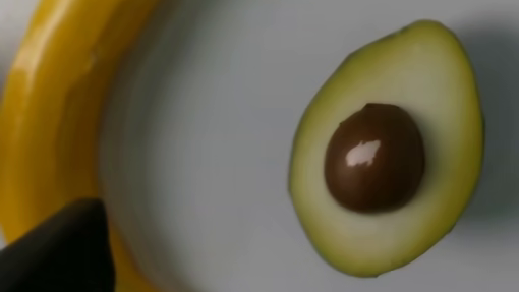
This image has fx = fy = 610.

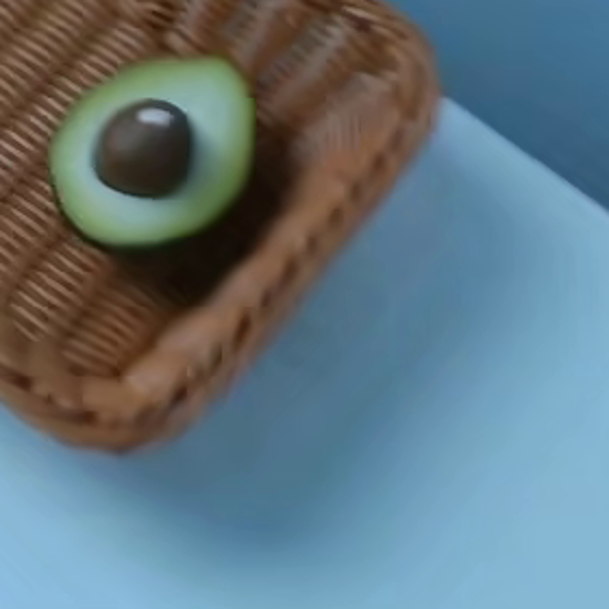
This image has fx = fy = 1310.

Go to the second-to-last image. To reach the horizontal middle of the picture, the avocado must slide left.
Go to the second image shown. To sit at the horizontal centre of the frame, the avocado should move right.
